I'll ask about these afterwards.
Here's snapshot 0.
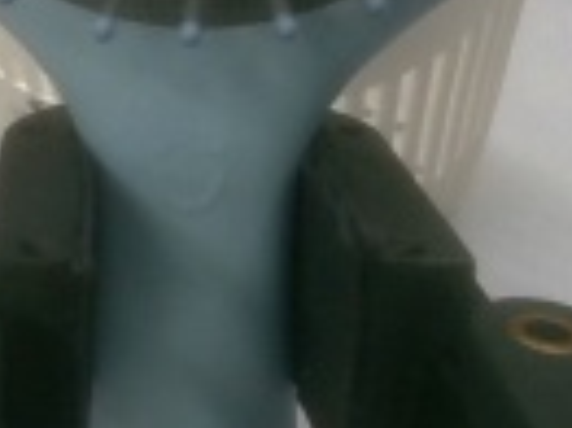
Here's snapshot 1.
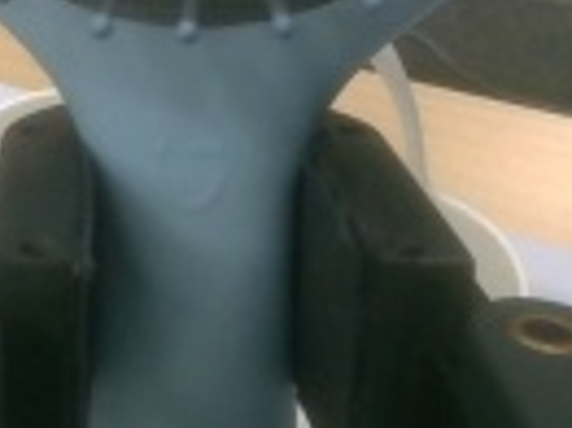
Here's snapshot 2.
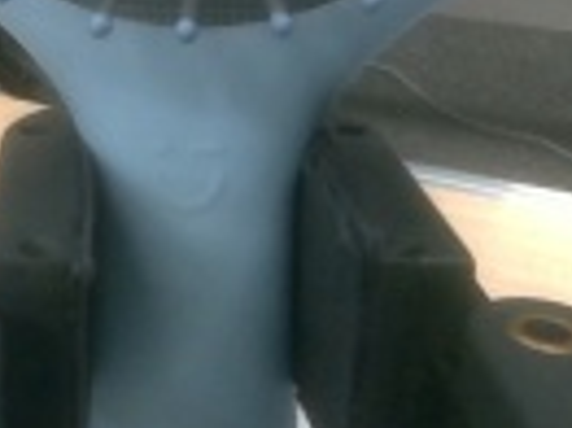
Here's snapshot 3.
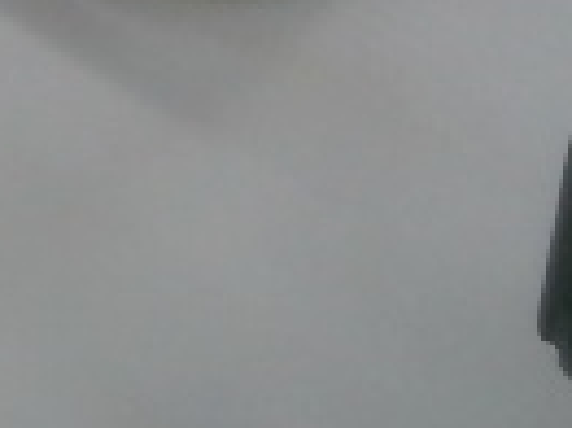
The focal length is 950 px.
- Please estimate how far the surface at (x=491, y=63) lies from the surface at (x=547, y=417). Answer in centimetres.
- Close to 10.8 cm.
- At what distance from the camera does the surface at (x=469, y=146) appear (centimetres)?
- Approximately 25.3 cm.
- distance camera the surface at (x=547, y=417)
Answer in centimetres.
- About 20.4 cm from the camera.
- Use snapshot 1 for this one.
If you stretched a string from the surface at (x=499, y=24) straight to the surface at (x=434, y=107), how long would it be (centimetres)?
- Best guess: 125.9 cm.
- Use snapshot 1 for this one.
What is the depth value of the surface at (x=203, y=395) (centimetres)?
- That's 9.3 cm.
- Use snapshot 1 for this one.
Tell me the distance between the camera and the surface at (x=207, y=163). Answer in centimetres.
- It's 8.9 cm away.
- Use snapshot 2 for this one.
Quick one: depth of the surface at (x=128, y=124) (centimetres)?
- Estimated at 8.8 cm.
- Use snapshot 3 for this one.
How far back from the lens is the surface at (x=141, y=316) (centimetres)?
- Its depth is about 21.0 cm.
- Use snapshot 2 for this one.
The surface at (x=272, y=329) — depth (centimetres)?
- It's roughly 9.6 cm from the lens.
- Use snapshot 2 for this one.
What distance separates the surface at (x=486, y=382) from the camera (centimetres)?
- The depth is 7.2 cm.
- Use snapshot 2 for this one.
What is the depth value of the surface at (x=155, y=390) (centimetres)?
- 9.3 cm from the camera.
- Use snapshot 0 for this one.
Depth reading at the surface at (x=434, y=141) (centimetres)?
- Around 23.5 cm.
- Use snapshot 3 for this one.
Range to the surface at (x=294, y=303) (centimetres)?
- It's about 21.6 cm away.
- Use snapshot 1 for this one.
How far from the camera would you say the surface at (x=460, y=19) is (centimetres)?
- That's 167.0 cm.
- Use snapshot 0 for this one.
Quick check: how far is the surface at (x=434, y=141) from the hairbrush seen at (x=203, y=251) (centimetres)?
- I'd say 15.3 cm.
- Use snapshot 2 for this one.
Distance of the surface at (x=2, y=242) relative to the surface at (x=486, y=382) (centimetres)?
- Best guess: 3.8 cm.
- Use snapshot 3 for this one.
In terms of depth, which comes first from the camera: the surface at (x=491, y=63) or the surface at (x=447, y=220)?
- Closer: the surface at (x=447, y=220)
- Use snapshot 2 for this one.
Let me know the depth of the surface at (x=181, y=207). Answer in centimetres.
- Close to 9.0 cm.
